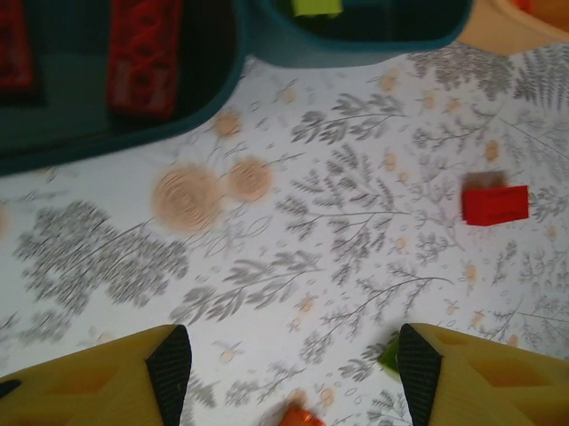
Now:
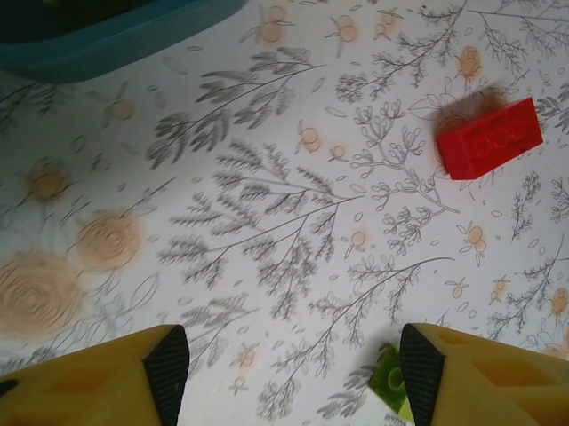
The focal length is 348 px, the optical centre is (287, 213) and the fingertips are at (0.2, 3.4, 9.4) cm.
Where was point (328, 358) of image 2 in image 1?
[357, 327]
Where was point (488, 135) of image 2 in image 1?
[497, 200]
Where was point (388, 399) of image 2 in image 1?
[392, 374]
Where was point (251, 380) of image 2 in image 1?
[303, 324]
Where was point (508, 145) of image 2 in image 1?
[506, 213]
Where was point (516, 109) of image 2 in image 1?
[516, 190]
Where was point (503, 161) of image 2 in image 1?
[502, 222]
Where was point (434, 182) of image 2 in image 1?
[454, 222]
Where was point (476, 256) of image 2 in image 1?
[468, 287]
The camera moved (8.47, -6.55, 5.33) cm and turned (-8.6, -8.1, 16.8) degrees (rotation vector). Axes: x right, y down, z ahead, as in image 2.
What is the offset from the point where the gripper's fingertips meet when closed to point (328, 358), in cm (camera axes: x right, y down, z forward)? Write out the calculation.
In image 1: (357, 327)
Lens distortion: small
Corrected for the turn = (357, 327) rotated by (8.6, 8.1, -16.8) degrees = (430, 244)
Shift in y = 244 - 358 = -114 px
Pixels from centre = 244 - 213 = 31 px
Depth = (focal length × move down - pixels from centre × move ahead) / shift = (348 × (-6.55) - 31 × 5.33) / (-114) = (-2279.4 - 165.23) / (-114) = -2444.63 / (-114) = 21.4 cm
Right of the camera = (x - centre x) × depth / focal length = (328 - 287) × 21.4 / 348 = 2.5 cm
Down from the camera = (y - centre y) × depth / focal length = (358 - 213) × 21.4 / 348 = 8.9 cm
Offset = (right, down, depth) - fingertips = (2.5, 8.9, 21.4) - (0.2, 3.4, 9.4) = (2.3, 5.5, 12.0) cm
Would closing now pinch that exact spot? no
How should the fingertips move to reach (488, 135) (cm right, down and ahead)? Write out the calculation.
In image 1: (497, 200)
Lens distortion: small
Corrected for the turn = (497, 200) rotated by (8.6, 8.1, -16.8) degrees = (556, 66)
Shift in y = 66 - 135 = -69 px
Pixels from centre = 66 - 213 = -147 px
Depth = (focal length × move down - pixels from centre × move ahead) / shift = (348 × (-6.55) - (-147) × 5.33) / (-69) = (-2279.4 - (-783.51)) / (-69) = -1495.89 / (-69) = 21.7 cm
Right of the camera ≈ 12.7 cm
Down from the camera ≈ -5.0 cm
Offset = (right, down, depth) - fingertips = (12.7, -5.0, 21.7) - (0.2, 3.4, 9.4) = (12.5, -8.4, 12.3) cm
Would closing now pinch that exact spot? no
